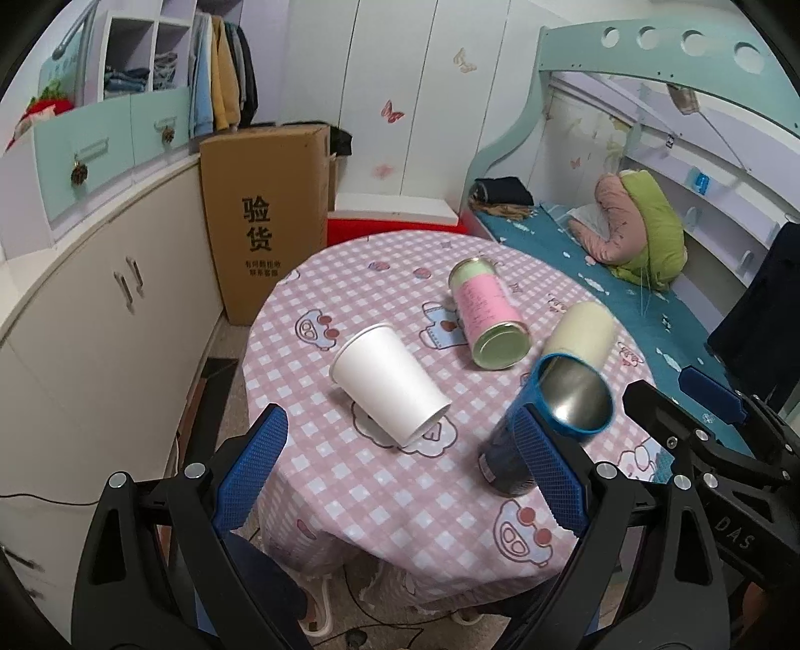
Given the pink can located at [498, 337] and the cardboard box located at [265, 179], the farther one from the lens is the cardboard box.
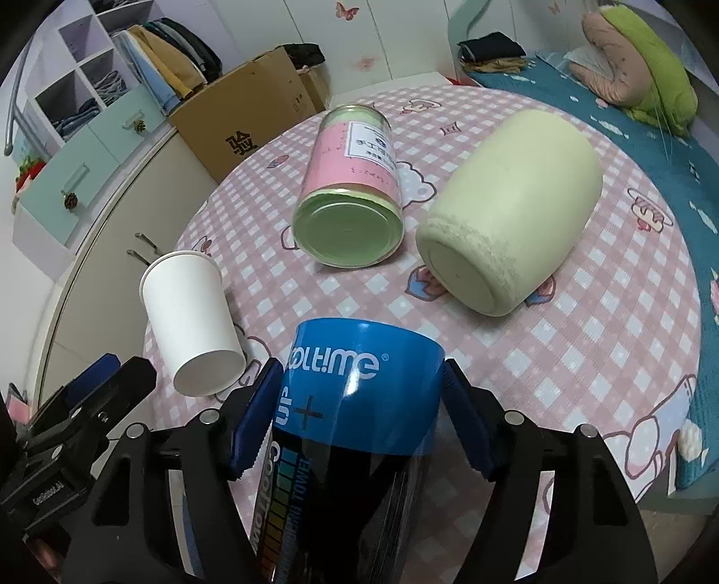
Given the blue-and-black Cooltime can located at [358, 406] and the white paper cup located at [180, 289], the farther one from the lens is the white paper cup.
